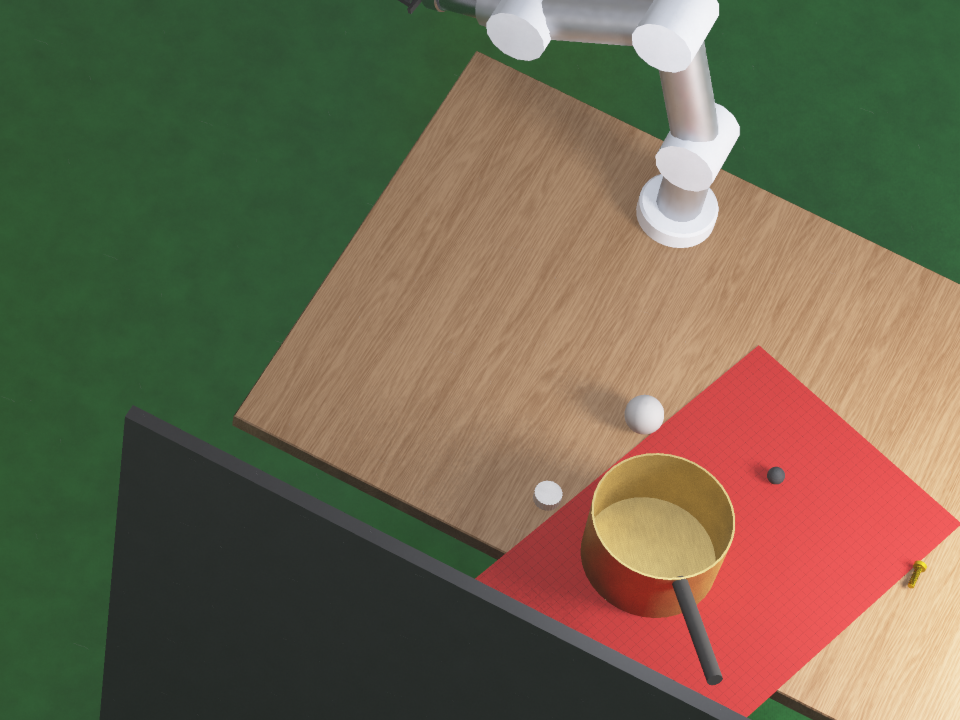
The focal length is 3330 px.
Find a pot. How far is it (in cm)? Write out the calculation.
Pixel: (659, 541)
Endpoints: (581, 560), (718, 571)
Size in the image = √((718 − 581)² + (571 − 560)²) = 137 px
Physical size ≈ 19.7 cm
Distance = focal length × physical size / size in the image = 3330 × 19.7 / 137 = 478.8 cm
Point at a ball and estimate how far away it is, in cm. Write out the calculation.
Pixel: (644, 414)
Endpoints: (624, 415), (663, 415)
Size in the image = 663 − 624 = 39 px
Physical size ≈ 5.5 cm
Distance = focal length × physical size / size in the image = 3330 × 5.5 / 39 = 469.6 cm
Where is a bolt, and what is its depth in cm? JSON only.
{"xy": [916, 573], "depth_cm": 467.8}
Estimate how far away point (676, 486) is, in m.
4.664
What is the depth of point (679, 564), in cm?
464.7
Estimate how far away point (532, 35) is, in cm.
468.7
